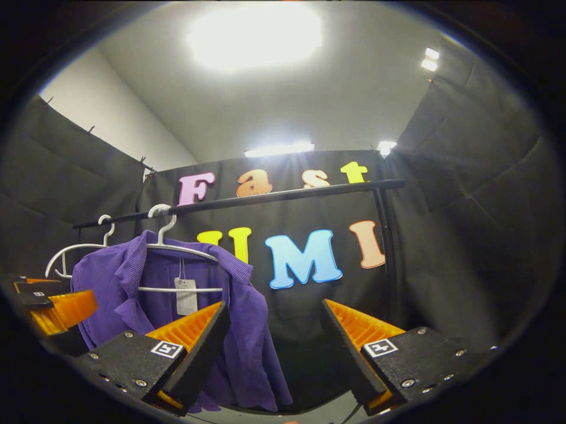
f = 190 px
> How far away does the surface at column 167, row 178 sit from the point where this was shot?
It's about 123.8 centimeters away.
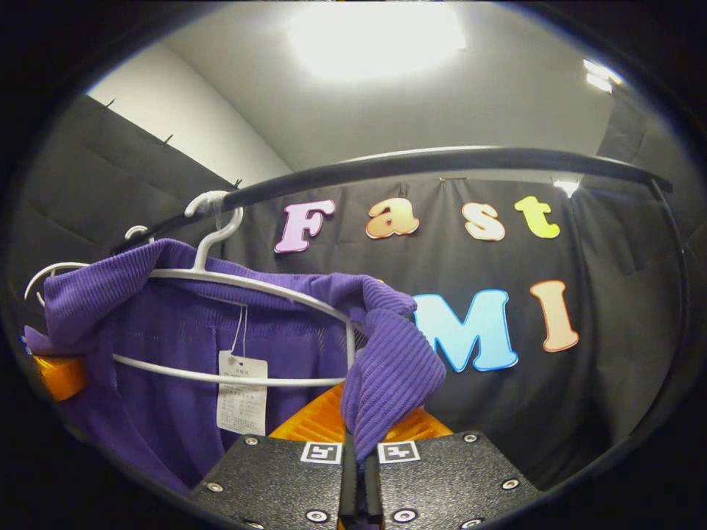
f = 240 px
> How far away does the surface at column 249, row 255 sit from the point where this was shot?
It's about 109.1 centimeters away.
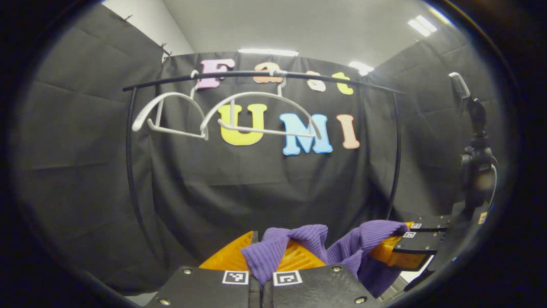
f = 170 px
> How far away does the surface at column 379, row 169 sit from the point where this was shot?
It's about 100.4 centimeters away.
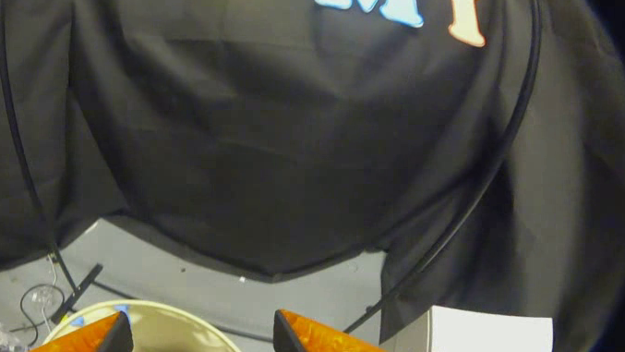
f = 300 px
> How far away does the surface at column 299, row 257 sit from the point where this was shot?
It's about 122.8 centimeters away.
